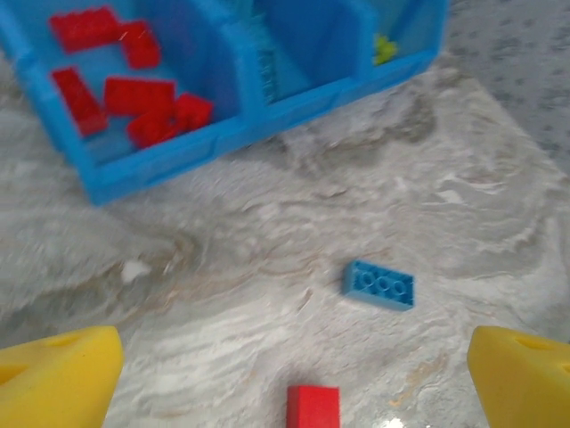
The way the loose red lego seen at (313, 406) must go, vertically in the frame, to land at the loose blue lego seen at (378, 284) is up.
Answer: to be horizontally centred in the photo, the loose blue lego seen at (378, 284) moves left.
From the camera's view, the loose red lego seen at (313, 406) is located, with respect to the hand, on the right.
